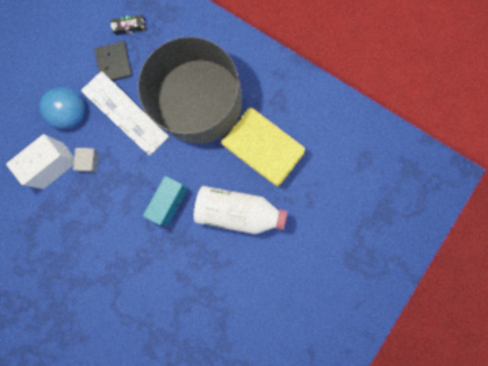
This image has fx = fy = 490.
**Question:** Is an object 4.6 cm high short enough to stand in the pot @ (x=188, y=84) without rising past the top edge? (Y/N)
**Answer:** Y

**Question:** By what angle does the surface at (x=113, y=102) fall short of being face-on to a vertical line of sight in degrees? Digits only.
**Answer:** 20

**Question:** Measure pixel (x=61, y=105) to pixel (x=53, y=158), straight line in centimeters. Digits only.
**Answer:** 8.4

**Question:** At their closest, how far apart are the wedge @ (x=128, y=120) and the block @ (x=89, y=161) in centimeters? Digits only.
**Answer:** 5.5

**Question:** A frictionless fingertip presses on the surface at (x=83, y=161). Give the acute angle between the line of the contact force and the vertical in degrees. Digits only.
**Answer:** 0

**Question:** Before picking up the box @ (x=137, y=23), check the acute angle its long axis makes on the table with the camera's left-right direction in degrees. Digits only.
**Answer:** 9

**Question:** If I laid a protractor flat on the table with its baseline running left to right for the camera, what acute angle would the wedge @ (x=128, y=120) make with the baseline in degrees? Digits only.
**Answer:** 45

